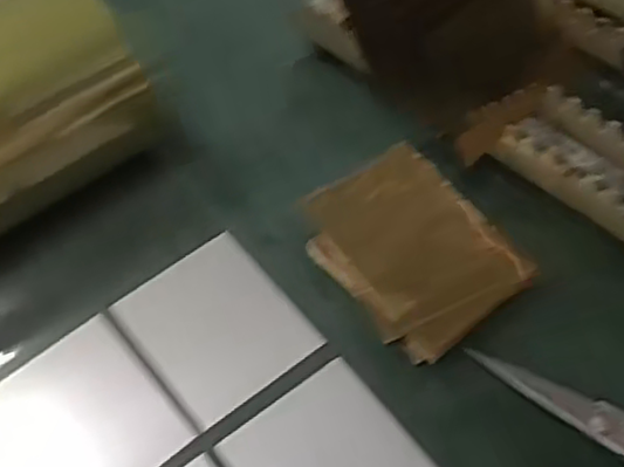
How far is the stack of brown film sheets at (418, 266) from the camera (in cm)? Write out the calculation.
Endpoints: (323, 186), (460, 341)
Physical span ≈ 11.9 cm
Apparent span = √((460 − 323)² + (341 − 186)²) = 207 px
Focal length ≈ 790 px
Depth = focal length × physical span / apparent span = 790 × 11.9 / 207 = 45.4 cm
